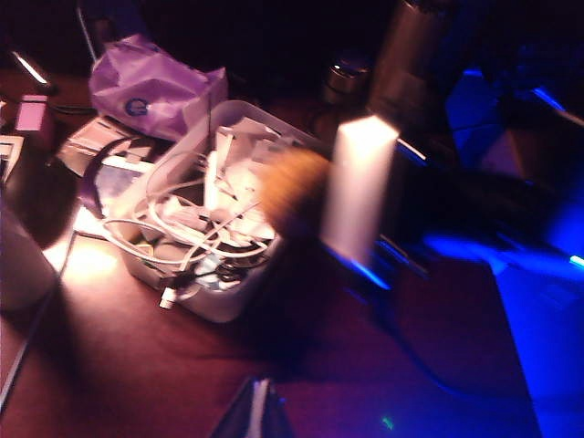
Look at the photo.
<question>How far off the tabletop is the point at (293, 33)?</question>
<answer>53 mm.</answer>
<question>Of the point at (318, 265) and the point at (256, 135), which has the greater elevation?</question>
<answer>The point at (256, 135).</answer>
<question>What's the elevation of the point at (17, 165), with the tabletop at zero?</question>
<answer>45 mm.</answer>
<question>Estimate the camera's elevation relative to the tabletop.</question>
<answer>437 mm.</answer>
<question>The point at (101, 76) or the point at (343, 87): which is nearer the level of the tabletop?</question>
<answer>The point at (343, 87).</answer>
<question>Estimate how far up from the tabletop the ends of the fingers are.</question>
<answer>336 mm.</answer>
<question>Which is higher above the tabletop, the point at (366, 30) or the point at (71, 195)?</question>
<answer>The point at (366, 30).</answer>
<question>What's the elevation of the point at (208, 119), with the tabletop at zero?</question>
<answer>77 mm.</answer>
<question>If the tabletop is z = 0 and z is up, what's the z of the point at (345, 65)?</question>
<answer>62 mm.</answer>
